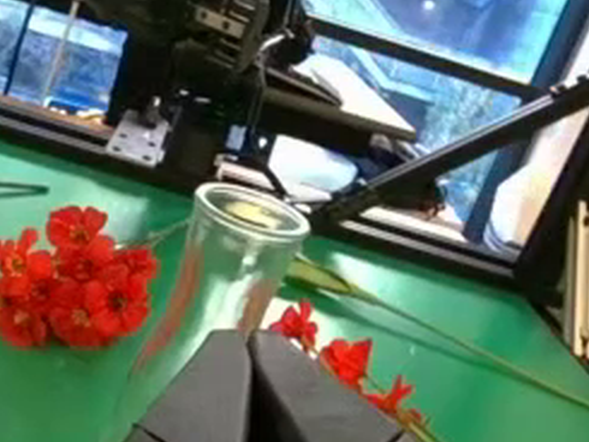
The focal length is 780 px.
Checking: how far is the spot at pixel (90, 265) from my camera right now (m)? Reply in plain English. About 0.450 m from the camera.
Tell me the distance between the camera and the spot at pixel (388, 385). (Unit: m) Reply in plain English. Depth: 0.562 m.
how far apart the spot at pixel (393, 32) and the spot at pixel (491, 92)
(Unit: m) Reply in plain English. About 0.479 m apart.
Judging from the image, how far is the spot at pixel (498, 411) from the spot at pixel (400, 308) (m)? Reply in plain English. 0.141 m or so.
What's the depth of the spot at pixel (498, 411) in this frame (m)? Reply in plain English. Looks like 0.586 m.
